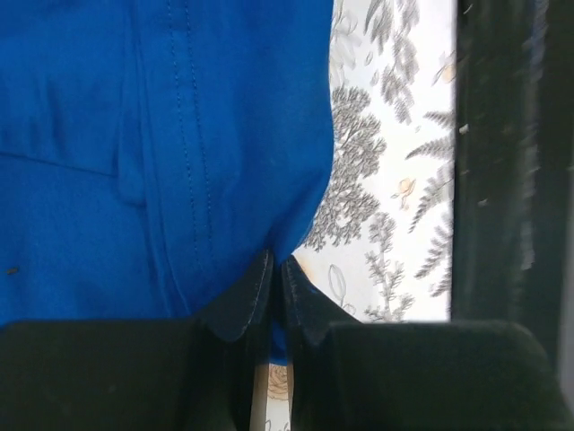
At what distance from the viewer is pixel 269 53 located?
0.143 meters

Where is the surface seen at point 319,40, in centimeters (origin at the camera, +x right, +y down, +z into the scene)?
(1.7, -7.5, 14.8)

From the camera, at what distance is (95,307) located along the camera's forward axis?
0.141 meters

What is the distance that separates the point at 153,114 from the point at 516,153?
235mm

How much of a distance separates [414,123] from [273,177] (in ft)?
0.341

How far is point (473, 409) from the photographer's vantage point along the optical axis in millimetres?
29

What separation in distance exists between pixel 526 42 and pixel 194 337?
11.47 inches

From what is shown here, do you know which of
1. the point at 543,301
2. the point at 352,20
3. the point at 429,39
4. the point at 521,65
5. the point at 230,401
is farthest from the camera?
the point at 543,301

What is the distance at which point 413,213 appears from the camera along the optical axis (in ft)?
0.677

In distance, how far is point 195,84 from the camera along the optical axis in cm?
14.1

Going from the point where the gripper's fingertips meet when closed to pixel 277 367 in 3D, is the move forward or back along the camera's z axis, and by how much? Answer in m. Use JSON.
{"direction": "forward", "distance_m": 0.030}

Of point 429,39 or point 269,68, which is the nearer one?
point 269,68

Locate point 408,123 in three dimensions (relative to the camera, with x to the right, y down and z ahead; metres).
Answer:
(0.073, -0.054, 0.199)

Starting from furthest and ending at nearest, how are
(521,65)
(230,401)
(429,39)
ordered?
(521,65), (429,39), (230,401)

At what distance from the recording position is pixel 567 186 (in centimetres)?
26.5

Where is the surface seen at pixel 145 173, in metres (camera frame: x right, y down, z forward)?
(-0.053, -0.018, 0.140)

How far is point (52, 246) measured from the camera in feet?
0.434

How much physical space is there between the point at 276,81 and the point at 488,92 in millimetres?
160

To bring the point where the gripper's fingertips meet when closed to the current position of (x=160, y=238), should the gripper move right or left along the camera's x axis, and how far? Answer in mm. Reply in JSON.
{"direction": "left", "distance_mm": 48}

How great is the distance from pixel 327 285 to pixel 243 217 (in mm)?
67

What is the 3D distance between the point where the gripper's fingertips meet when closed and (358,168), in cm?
7.4

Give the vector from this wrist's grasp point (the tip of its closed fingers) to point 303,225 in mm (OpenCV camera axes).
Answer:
(12, -15, 3)

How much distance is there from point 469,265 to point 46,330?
0.251m

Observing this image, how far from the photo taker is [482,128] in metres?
0.225

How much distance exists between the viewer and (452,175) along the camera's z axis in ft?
0.712

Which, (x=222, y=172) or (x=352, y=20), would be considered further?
(x=352, y=20)

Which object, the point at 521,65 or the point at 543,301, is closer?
the point at 521,65
